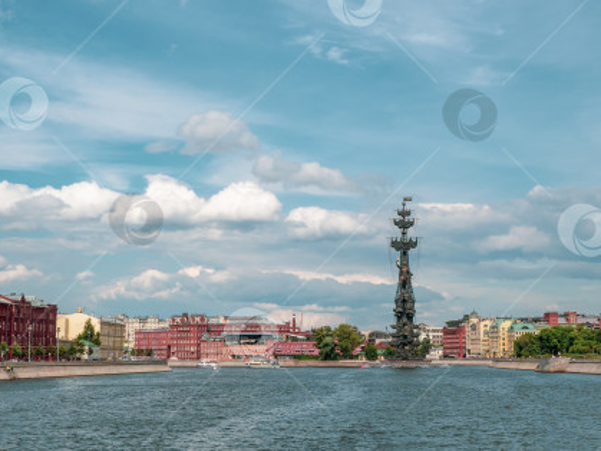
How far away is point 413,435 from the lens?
56.2 meters

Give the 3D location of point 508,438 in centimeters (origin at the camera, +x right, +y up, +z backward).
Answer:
(1284, -1319, -5396)

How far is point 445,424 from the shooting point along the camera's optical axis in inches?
2572

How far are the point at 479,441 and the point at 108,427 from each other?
1020 inches

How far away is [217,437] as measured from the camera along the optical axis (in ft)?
182

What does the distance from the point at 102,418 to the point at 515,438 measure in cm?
3290

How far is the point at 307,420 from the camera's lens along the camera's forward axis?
70119 millimetres

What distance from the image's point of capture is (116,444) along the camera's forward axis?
50732 millimetres

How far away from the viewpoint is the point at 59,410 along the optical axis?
79.5m

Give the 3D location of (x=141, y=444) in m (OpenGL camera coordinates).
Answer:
(-9.09, -12.55, -50.74)

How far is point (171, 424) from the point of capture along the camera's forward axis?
64.7m

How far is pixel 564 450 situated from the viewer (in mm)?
47634

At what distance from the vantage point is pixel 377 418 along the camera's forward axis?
71.7 metres

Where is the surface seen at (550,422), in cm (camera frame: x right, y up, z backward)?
(1881, -1490, -6577)

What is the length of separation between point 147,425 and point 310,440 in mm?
14778

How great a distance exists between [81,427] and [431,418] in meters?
27.5

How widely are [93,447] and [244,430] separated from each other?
1398 centimetres
